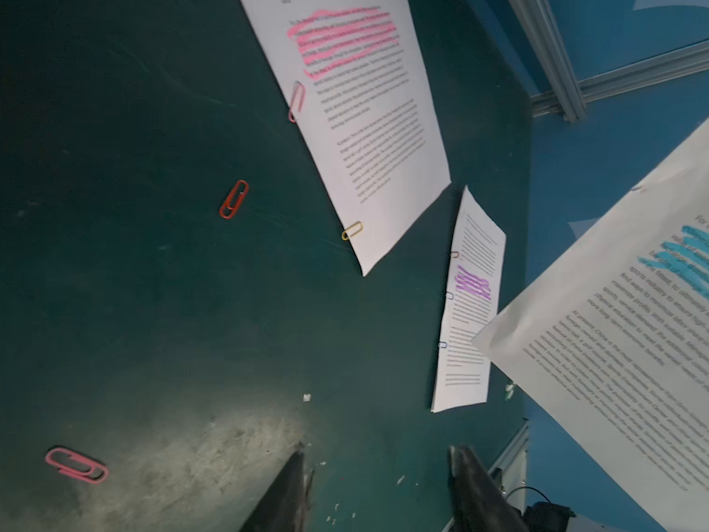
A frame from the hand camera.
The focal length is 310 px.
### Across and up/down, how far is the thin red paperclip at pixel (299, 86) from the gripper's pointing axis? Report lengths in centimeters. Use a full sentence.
The gripper should go 6.2 centimeters to the left and 10.3 centimeters up.

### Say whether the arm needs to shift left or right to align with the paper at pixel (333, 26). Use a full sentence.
Horizontally, the paper at pixel (333, 26) is offset from the gripper to the left.

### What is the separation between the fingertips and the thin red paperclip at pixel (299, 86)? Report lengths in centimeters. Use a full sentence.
The straight-line distance between the gripper tips and the thin red paperclip at pixel (299, 86) is 24.1 centimeters.

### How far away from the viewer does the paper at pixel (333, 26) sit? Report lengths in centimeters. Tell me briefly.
The paper at pixel (333, 26) sits 25.6 centimeters from the camera.

